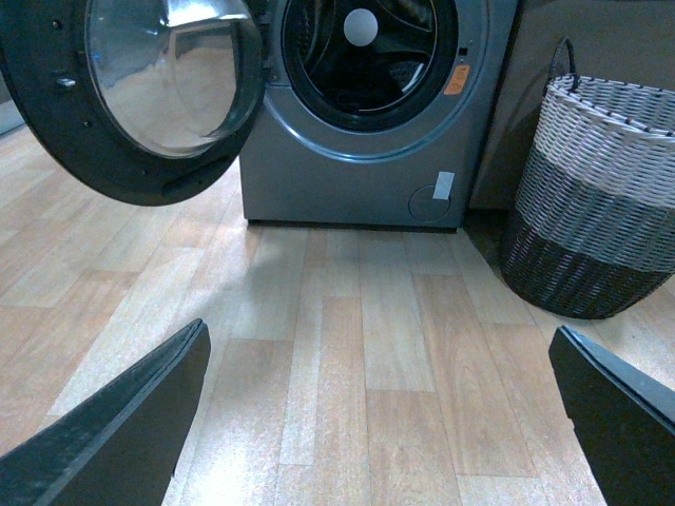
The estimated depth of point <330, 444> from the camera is 64.8cm.
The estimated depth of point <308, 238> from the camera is 113.6cm.
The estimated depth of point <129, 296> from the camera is 90.4cm.
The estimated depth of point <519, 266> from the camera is 96.1cm.
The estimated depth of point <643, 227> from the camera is 75.0cm.
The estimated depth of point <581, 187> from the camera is 78.4cm.
